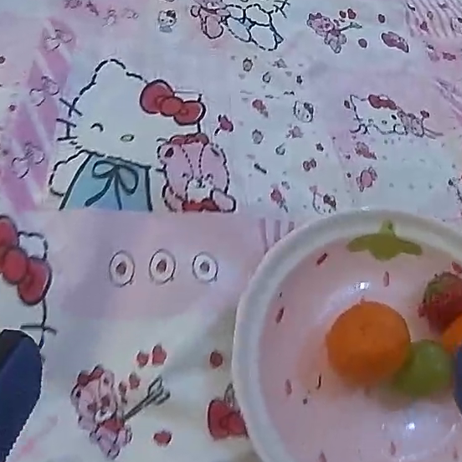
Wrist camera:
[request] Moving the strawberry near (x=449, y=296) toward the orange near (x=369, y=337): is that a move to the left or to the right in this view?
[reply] left
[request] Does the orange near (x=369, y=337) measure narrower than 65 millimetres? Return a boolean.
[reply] true
